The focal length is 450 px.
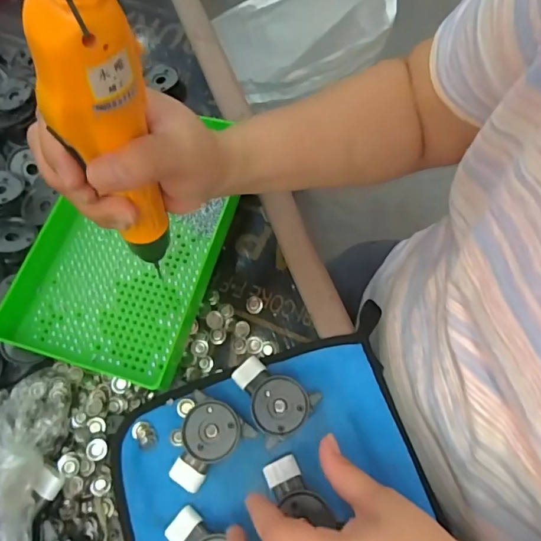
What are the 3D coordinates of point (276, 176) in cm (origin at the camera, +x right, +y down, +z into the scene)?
(0.4, -6.4, 30.5)

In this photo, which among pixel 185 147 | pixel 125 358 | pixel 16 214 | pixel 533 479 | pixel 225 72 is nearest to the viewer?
pixel 185 147

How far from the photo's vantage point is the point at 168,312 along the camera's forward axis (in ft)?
1.231

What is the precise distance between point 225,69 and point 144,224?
0.928 ft

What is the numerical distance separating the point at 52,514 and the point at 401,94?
40.8 centimetres

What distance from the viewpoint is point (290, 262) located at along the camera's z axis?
400 millimetres

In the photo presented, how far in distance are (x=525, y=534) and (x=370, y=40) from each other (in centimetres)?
61.9

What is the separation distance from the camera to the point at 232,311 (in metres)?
0.390

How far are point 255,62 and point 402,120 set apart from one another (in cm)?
51.5

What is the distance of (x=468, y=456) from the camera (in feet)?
1.006

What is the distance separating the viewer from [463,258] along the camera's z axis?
0.947 feet

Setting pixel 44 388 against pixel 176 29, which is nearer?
pixel 44 388

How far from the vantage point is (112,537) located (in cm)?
33.2

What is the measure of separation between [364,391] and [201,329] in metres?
0.143

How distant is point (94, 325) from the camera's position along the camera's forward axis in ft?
1.224

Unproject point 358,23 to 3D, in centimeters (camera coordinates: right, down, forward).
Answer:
(15.4, -43.0, 78.2)

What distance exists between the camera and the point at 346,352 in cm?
36.1

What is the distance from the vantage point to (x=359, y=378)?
0.355m

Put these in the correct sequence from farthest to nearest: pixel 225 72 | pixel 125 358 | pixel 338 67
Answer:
pixel 338 67 > pixel 225 72 > pixel 125 358

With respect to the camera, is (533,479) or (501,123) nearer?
(501,123)

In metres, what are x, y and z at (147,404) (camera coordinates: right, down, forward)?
(-0.098, 0.107, 0.357)

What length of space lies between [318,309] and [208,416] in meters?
0.125

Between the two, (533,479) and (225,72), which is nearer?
(533,479)
